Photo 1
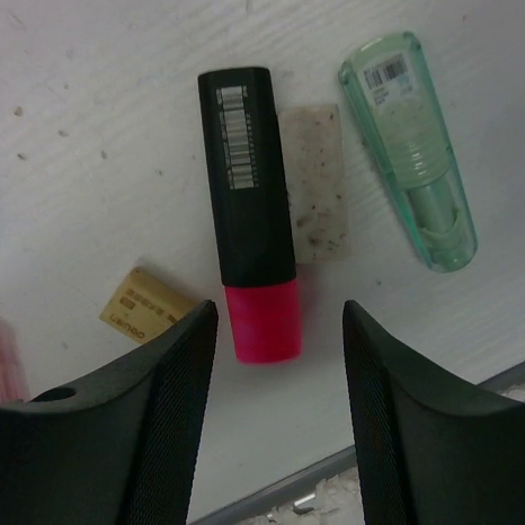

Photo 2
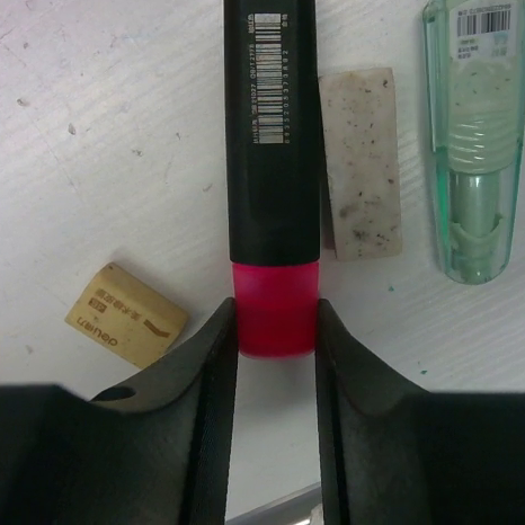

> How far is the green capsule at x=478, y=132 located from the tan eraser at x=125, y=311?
~118 mm
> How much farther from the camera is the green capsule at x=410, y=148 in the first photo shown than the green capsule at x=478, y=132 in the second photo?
25 mm
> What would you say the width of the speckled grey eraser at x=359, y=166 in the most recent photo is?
~21 mm
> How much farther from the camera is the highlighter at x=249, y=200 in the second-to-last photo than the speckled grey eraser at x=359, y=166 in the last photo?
22 mm
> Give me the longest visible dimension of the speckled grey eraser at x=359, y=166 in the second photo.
~54 mm
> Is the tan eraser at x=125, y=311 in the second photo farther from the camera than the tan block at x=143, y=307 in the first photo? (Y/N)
N
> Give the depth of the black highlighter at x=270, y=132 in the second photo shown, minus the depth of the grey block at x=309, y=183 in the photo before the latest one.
-35 mm
